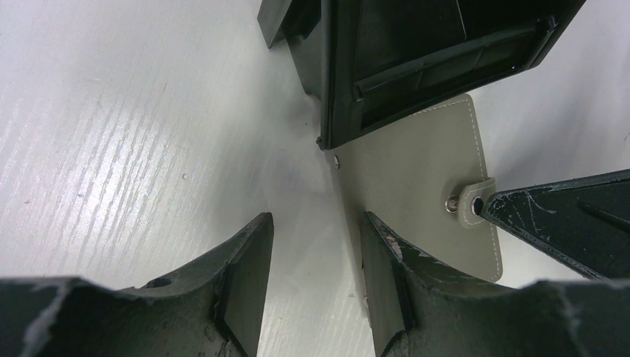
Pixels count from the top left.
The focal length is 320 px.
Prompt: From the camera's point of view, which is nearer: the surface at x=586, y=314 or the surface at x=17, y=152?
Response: The surface at x=586, y=314.

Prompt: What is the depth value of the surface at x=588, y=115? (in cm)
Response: About 21.2 centimetres.

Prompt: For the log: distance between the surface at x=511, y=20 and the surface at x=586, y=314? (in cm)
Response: About 14.7 centimetres.

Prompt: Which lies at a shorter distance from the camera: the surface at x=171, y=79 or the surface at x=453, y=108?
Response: The surface at x=171, y=79.

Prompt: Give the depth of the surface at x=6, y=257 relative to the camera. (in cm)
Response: About 12.1 centimetres.

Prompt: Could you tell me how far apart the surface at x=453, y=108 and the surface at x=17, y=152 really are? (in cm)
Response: About 19.0 centimetres.

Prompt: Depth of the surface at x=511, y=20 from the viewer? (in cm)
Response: About 13.8 centimetres.

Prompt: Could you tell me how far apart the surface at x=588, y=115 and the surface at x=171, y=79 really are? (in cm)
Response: About 25.4 centimetres.

